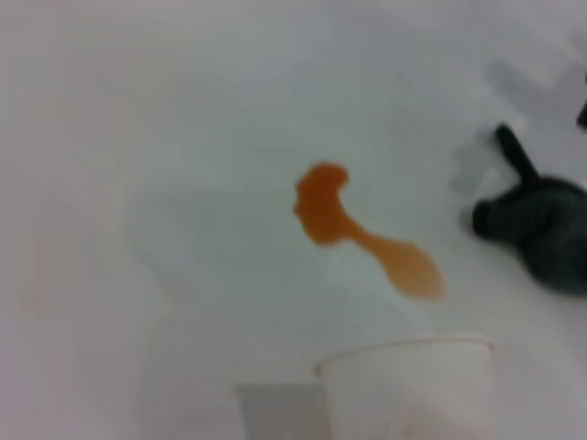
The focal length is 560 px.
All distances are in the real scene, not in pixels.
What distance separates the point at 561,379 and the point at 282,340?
14.8cm

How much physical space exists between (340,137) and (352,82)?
5.8 cm

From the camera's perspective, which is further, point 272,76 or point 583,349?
point 272,76

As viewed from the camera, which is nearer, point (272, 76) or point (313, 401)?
point (313, 401)

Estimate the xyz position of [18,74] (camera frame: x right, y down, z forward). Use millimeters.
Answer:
(-136, -75, 286)

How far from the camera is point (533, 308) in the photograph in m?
0.307

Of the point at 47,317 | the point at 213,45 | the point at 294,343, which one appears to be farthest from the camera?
the point at 213,45

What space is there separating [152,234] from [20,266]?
55 mm

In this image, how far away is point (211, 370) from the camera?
0.226 meters

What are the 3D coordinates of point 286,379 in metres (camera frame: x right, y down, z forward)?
(0.000, 0.066, 0.234)

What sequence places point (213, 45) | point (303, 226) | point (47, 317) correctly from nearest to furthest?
point (47, 317), point (303, 226), point (213, 45)

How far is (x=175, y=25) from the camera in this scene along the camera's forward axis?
13.89 inches

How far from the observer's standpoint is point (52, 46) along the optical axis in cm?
30.6

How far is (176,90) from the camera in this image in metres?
0.318

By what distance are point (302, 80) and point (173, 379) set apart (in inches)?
8.56

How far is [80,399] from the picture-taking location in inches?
8.02

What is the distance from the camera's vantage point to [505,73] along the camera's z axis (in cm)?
45.7

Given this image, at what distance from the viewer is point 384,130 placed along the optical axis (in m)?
0.359

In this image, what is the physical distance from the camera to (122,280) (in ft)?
0.778

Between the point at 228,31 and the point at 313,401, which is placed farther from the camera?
the point at 228,31

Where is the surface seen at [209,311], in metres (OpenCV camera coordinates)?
(-0.034, 0.038, 0.242)

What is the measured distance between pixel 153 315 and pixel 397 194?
6.38 inches

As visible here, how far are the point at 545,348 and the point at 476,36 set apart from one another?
294mm
